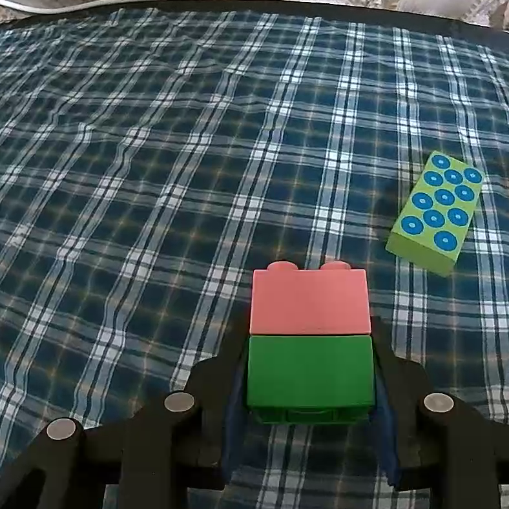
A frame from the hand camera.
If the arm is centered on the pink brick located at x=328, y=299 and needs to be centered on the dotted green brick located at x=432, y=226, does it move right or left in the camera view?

right

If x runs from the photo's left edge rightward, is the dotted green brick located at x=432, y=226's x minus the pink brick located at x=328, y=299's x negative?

no

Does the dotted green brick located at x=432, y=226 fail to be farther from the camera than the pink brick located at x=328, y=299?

no

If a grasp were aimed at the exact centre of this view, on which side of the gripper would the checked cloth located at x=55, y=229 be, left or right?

left

